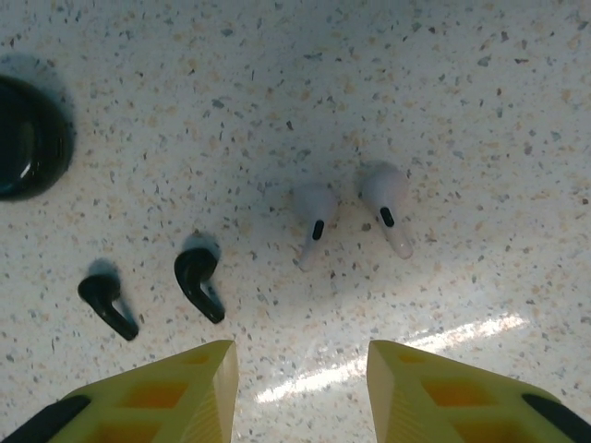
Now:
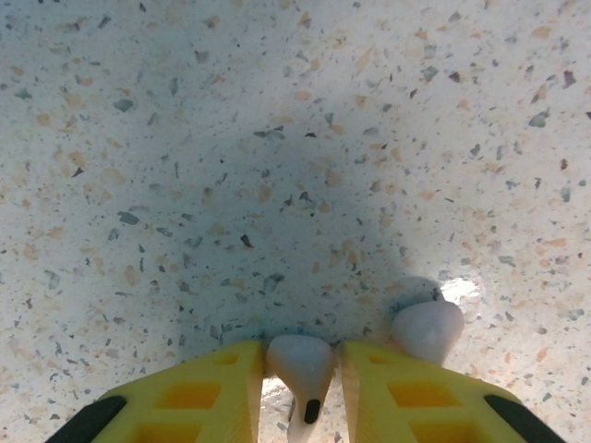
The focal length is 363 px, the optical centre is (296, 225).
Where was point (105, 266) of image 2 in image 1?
[197, 134]
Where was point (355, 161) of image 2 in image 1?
[364, 78]
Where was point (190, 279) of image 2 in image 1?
[250, 148]
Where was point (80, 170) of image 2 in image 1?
[193, 71]
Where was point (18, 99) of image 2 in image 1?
[164, 24]
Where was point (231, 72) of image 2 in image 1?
[294, 17]
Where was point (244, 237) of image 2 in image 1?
[288, 122]
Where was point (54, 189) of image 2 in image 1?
[175, 82]
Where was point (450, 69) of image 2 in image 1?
[429, 24]
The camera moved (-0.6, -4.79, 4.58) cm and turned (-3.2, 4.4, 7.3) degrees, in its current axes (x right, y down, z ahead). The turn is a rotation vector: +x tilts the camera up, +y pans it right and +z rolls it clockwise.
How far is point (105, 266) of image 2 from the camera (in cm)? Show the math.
In image 1: (197, 134)
Lens distortion: small
With the camera's turn undone = (197, 134) rotated by (3.2, -4.4, -7.3) degrees = (152, 125)
Parallax in y = 125 − 266 = -141 px
Pixels from centre = 125 − 225 = -100 px
Depth = (focal length × move down − pixels from centre × move ahead) / parallax = (363 × (-4.79) − (-100) × 4.58) / (-141) = (-1738.77 − (-458)) / (-141) = -1280.77 / (-141) = 9.1 cm
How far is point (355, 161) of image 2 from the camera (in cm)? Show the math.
In image 1: (364, 78)
Lens distortion: small
With the camera's turn undone = (364, 78) rotated by (3.2, -4.4, -7.3) degrees = (316, 50)
Parallax in y = 50 − 161 = -111 px
Pixels from centre = 50 − 225 = -175 px
Depth = (focal length × move down − pixels from centre × move ahead) / parallax = (363 × (-4.79) − (-175) × 4.58) / (-111) = (-1738.77 − (-801.5)) / (-111) = -937.27 / (-111) = 8.4 cm
